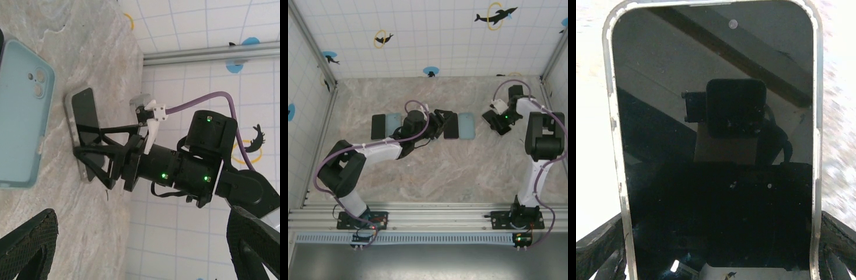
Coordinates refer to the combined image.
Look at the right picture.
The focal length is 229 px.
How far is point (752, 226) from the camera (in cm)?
8.6
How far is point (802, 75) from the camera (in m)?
0.082
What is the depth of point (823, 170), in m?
0.095
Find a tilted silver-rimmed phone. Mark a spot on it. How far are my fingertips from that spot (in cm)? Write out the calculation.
Where the fingertips would meet: pixel (723, 223), depth ≈ 9.5 cm
Tilted silver-rimmed phone: pixel (716, 146), depth ≈ 8.3 cm
Forward = object depth − fingertip depth = 8.3 − 9.5 = -1.2 cm
Right of the fingertips ≈ -0.3 cm
Down from the fingertips ≈ -3.3 cm
Straight-line distance = √(forward² + right² + down²) = √((-1.2)² + (-0.3)² + (-3.3)²) = 3.5 cm
